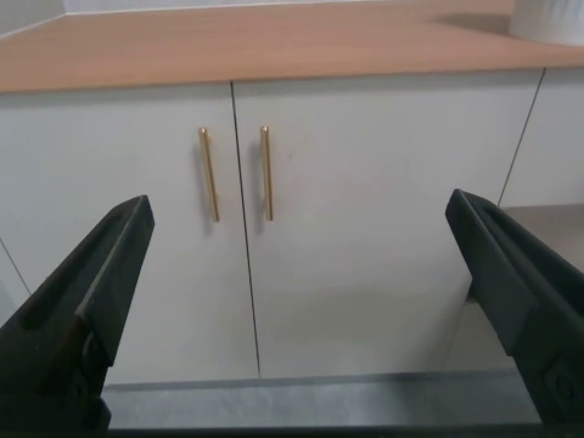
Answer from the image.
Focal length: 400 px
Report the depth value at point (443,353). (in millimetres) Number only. 776
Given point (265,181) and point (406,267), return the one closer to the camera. point (265,181)
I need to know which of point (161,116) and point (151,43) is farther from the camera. point (151,43)
